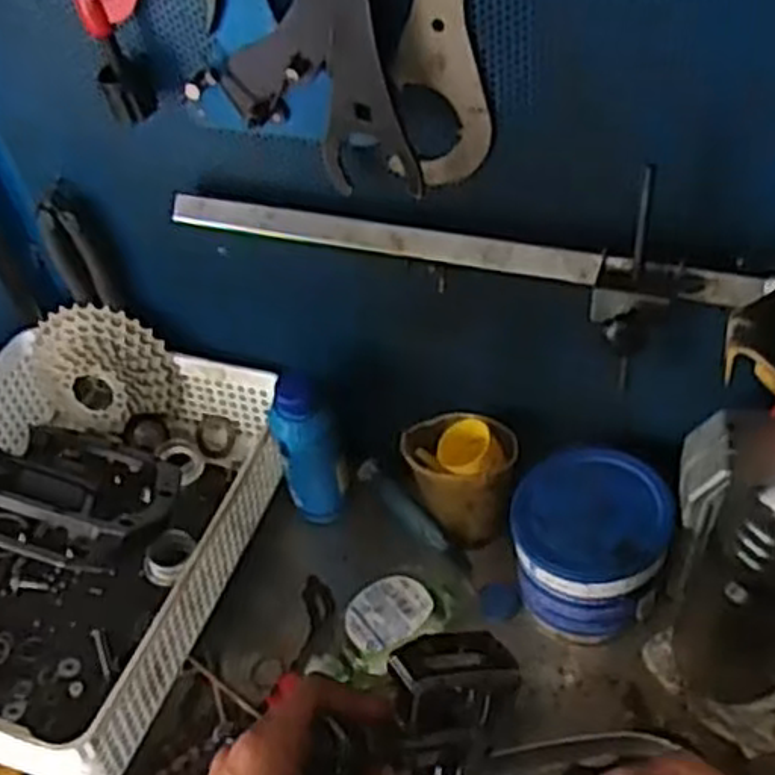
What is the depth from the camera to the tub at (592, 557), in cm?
68.1
